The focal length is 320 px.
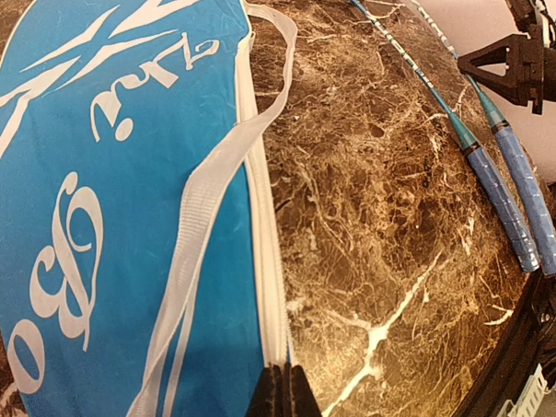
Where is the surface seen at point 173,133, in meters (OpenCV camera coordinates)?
(-0.067, -0.048, 0.191)

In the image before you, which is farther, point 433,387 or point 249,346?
point 433,387

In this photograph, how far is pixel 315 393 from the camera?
0.178 metres

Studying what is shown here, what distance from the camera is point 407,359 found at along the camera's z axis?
0.205 metres

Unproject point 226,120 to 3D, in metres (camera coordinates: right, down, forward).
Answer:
(-0.034, -0.059, 0.203)

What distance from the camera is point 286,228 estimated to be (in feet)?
0.703

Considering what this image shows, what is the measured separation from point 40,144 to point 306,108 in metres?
0.208

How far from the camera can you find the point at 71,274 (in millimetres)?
148

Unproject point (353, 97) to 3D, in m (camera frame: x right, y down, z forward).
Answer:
(0.073, -0.107, 0.286)

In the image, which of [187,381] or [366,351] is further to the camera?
[366,351]

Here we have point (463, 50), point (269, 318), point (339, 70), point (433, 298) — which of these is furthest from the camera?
point (463, 50)

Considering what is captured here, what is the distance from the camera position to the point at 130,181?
173mm

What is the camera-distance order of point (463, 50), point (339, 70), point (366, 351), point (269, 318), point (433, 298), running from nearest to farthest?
point (269, 318)
point (366, 351)
point (433, 298)
point (339, 70)
point (463, 50)

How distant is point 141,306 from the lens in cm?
15.2

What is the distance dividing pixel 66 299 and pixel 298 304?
0.465 feet

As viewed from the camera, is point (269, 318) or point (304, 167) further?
point (304, 167)

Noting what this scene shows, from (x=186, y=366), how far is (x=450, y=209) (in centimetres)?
26.2

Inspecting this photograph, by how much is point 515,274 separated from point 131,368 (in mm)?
369

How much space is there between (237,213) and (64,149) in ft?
0.395

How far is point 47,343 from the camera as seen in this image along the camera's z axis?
0.428 ft

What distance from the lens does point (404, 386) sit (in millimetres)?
196

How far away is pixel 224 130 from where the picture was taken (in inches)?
7.85

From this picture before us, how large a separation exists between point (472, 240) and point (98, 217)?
0.315 metres
